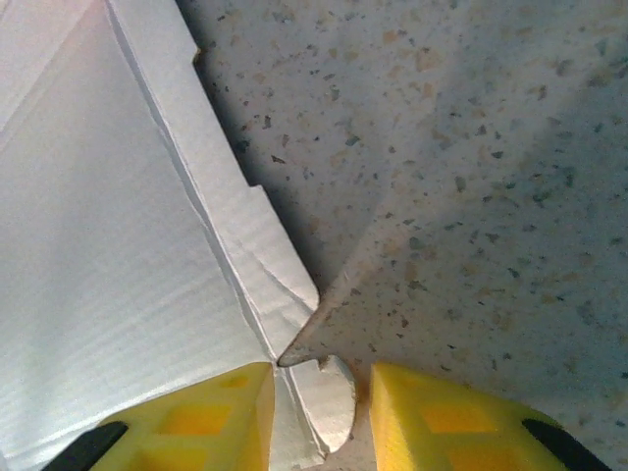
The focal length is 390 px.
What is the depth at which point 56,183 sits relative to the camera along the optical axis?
5.73 inches

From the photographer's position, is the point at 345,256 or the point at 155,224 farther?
the point at 155,224

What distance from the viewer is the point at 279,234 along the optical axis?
0.101 metres

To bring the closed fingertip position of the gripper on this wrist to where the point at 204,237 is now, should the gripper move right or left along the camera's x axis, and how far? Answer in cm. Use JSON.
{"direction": "left", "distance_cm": 3.4}

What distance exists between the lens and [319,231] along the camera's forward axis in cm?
9.6

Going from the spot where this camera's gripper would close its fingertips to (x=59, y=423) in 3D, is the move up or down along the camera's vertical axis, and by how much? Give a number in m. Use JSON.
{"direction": "down", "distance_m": 0.046}

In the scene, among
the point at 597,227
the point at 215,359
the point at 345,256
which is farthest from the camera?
the point at 215,359

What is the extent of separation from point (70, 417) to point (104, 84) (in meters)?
0.136

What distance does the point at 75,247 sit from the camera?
5.71 inches

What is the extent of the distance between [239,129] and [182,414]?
7.1 centimetres

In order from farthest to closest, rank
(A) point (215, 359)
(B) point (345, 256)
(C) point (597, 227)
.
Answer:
1. (A) point (215, 359)
2. (B) point (345, 256)
3. (C) point (597, 227)

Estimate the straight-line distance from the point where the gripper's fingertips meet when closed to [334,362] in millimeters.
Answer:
7

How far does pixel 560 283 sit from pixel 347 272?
45 millimetres

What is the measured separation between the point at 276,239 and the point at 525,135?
0.202 ft

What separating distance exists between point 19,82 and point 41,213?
5.2 cm

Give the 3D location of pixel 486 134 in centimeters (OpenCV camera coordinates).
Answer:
(3.4, -2.1, 7.7)

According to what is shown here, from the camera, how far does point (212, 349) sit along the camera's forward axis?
118 mm

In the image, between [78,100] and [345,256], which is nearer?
[345,256]

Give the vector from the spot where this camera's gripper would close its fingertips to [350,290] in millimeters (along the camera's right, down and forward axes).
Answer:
(7, -22, 1)

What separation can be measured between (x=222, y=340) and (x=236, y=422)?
0.054m

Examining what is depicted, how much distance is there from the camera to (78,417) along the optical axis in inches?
6.22

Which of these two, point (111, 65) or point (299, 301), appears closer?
point (299, 301)

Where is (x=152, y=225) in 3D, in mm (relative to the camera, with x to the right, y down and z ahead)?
(-53, -5, 124)

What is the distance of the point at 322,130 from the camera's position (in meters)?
0.093

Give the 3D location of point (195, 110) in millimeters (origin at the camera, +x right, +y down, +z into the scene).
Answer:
(-34, -37, 109)

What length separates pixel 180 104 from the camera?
11.2 centimetres

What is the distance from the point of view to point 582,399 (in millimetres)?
74
